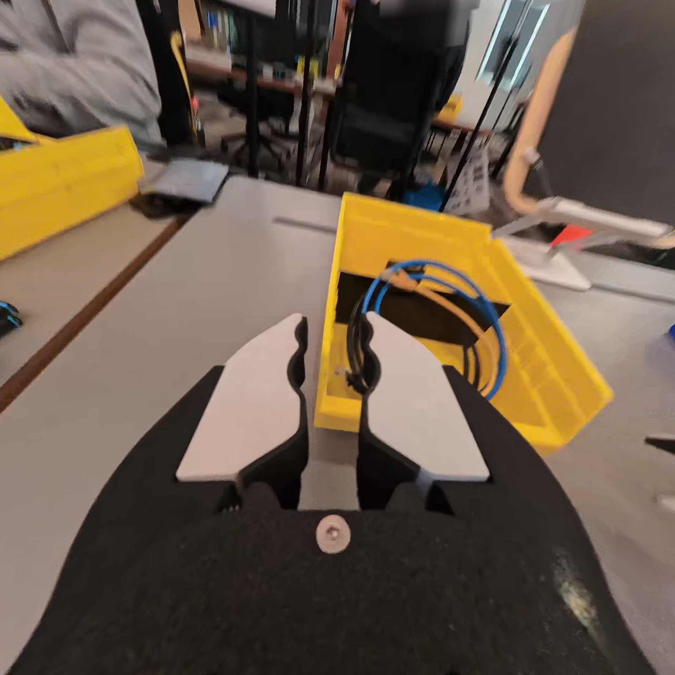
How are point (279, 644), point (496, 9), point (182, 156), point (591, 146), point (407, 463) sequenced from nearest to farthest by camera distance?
1. point (279, 644)
2. point (407, 463)
3. point (591, 146)
4. point (182, 156)
5. point (496, 9)

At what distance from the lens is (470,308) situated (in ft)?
1.05

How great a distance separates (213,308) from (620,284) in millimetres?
804

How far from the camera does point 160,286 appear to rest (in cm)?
34.3

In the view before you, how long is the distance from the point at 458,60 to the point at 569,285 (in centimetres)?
147.4

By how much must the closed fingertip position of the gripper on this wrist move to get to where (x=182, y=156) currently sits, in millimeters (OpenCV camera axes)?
(-432, -497, 652)

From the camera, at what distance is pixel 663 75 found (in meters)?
0.41

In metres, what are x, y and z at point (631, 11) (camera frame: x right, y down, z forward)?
(0.411, -0.456, 0.396)

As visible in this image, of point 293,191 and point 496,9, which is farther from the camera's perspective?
point 496,9

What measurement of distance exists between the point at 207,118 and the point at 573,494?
14.904 feet

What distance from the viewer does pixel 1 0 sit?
538mm

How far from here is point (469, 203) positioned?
2271mm

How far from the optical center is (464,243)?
40.7cm

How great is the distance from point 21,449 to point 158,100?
0.82 meters

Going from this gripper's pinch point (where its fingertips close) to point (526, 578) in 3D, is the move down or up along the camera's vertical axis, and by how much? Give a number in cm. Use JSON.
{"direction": "down", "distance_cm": 4.7}

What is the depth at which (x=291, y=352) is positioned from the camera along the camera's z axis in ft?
0.33

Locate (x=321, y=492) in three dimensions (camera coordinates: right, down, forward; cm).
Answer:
(-1.2, 12.1, 22.0)

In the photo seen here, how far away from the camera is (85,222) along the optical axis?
0.42m

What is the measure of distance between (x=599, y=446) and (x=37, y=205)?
2.330 feet

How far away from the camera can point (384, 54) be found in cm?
129.8

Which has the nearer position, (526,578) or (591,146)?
(526,578)

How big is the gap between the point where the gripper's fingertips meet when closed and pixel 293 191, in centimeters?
58.0

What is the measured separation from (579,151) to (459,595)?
1.969ft

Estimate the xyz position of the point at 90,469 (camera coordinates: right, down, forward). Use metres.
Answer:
(-0.176, 0.094, 0.202)

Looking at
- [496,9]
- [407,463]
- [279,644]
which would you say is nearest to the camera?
[279,644]

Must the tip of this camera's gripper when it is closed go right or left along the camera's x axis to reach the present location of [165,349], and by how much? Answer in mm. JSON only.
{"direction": "left", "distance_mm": 171}

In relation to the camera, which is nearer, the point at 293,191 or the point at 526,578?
the point at 526,578
